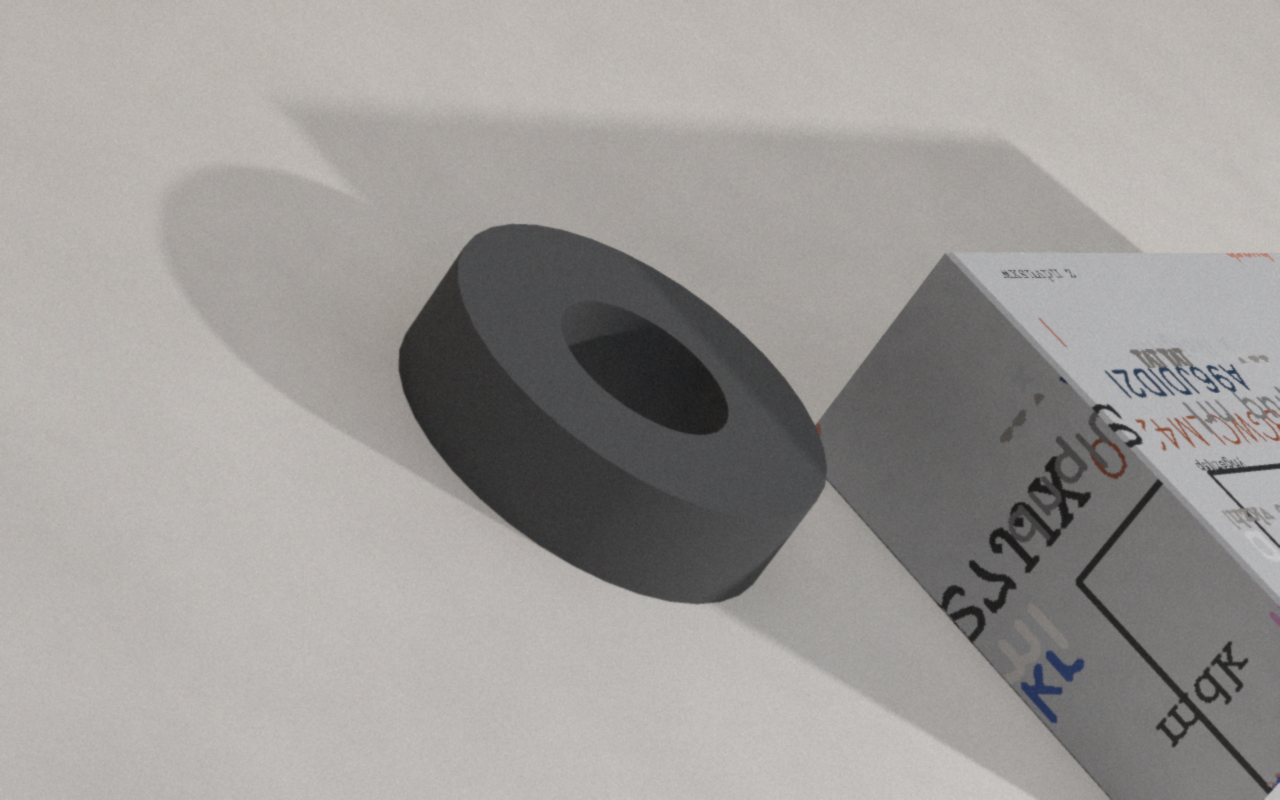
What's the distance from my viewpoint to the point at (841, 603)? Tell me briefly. The depth is 59.7 cm.
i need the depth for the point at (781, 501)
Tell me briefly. I'd say 57.0 cm.
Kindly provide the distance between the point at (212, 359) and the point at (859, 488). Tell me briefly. About 13.2 cm, straight-line.
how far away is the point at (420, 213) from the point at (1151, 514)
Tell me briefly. 13.7 cm or so.
